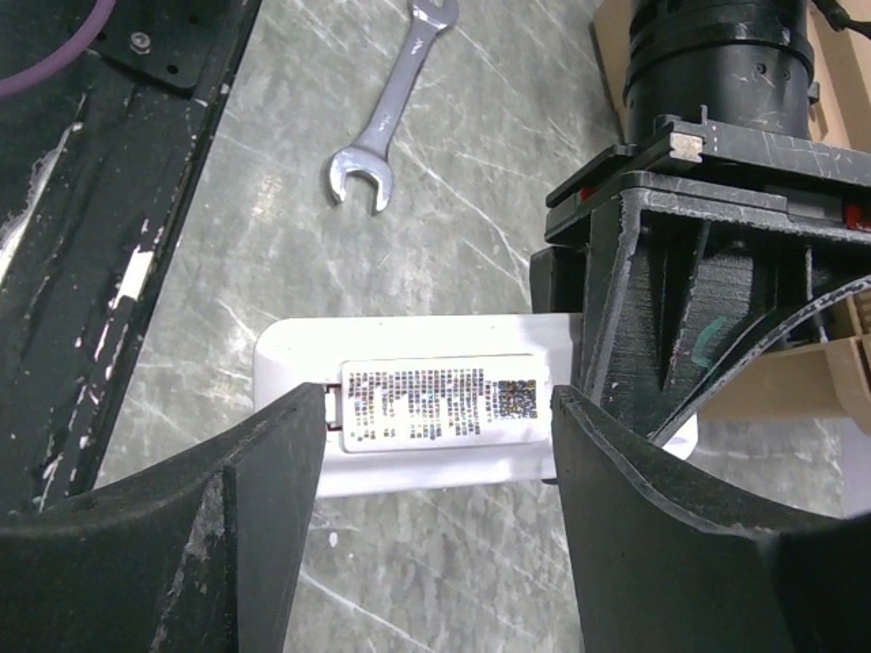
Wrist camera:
Query: You're trying to reach the silver wrench at x=395, y=110. Move left or right? Tell me briefly.
Result: Compared with the jaws, the silver wrench at x=395, y=110 is off to the left.
Query: Compute the distance along the gripper's forward axis from the finger tips to the silver wrench at x=395, y=110. Roughly is fine. Tell me briefly.
Result: To be level with the silver wrench at x=395, y=110, the gripper must still advance 33 centimetres.
Query: How distant is the remote control at x=415, y=342 from the gripper fingertips? Roughly is fine. Tell me briefly.
Result: The straight-line distance between the gripper tips and the remote control at x=415, y=342 is 2 centimetres.
